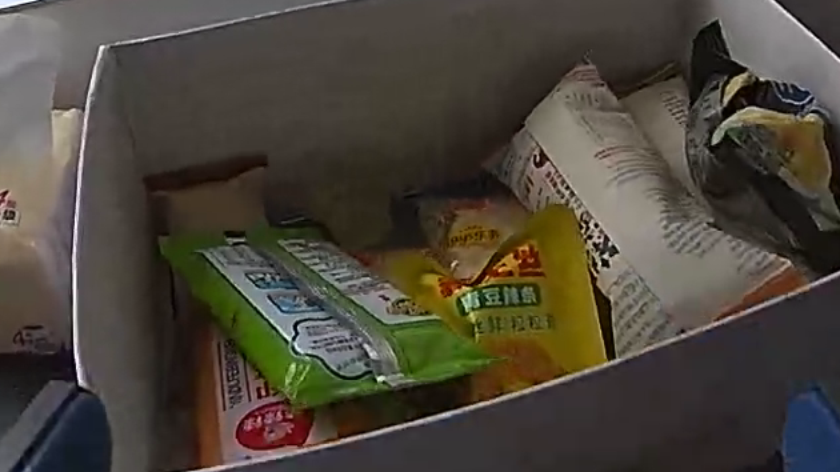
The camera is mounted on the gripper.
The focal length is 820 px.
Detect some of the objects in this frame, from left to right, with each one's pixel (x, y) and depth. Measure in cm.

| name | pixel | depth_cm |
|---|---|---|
| green snack packet | [320, 327] | 26.1 |
| yellow snack packet | [531, 307] | 30.0 |
| white snack bag | [660, 108] | 38.8 |
| white snack bag | [664, 270] | 28.9 |

